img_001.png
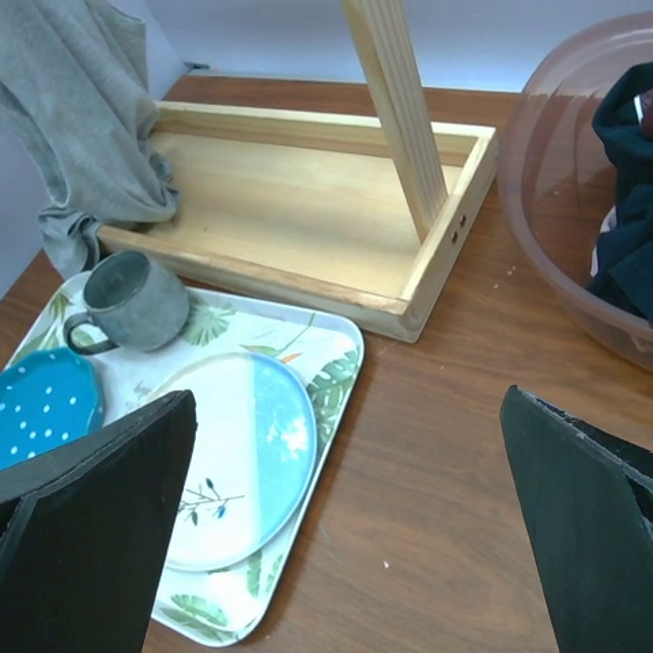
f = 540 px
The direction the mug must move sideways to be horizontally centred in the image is right.
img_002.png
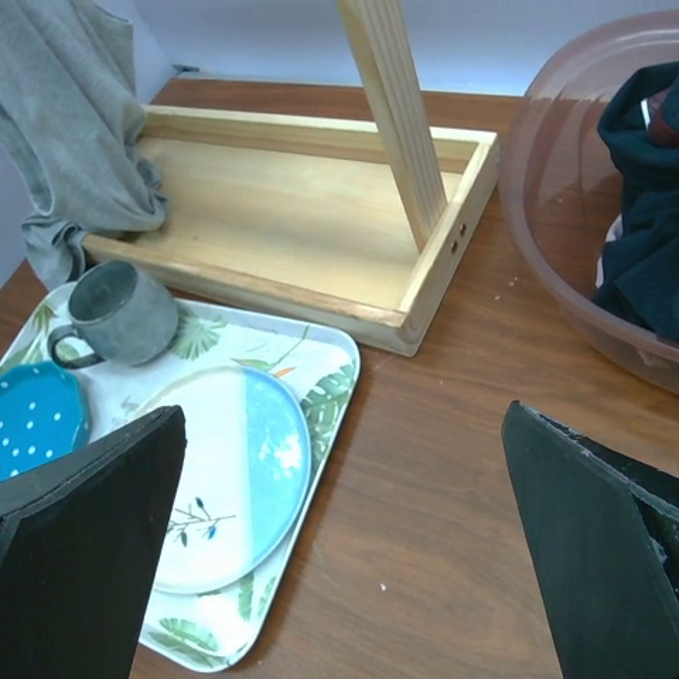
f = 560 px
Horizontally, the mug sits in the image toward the left.
